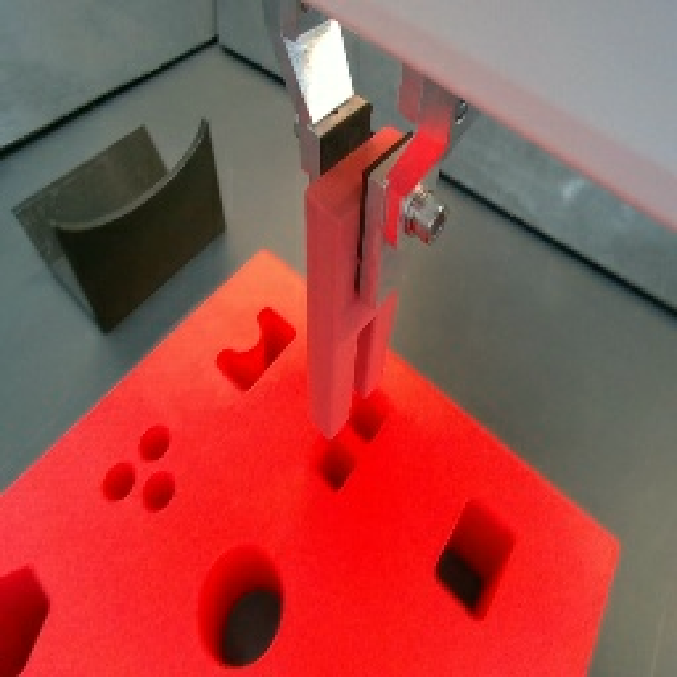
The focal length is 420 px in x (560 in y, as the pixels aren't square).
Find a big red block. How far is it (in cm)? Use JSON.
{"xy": [411, 540], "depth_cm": 18.2}
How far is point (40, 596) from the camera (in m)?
0.19
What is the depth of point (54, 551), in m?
0.18
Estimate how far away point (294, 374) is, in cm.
22.4
